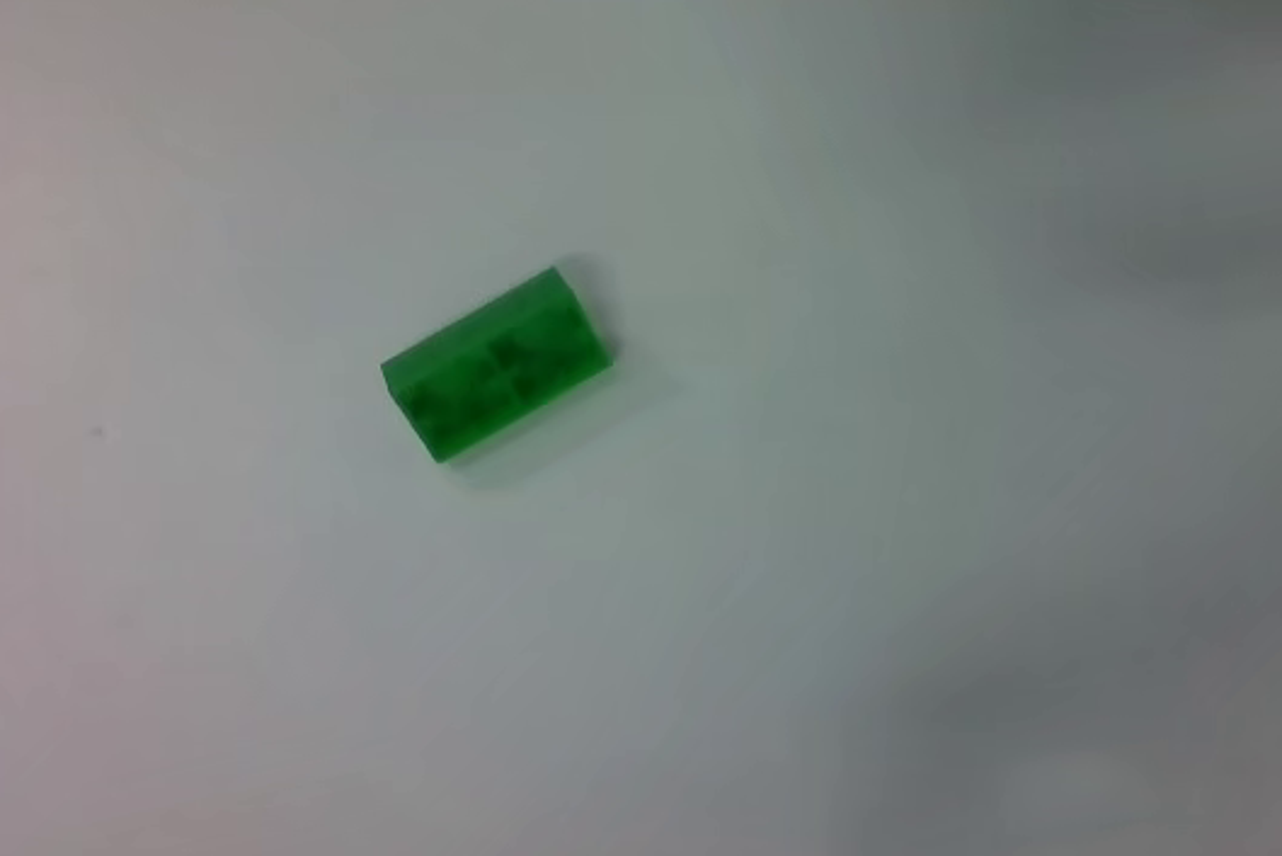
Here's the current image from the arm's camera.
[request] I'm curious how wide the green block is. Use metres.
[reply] approx. 0.018 metres
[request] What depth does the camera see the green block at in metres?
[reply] approx. 0.221 metres
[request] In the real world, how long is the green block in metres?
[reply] approx. 0.030 metres
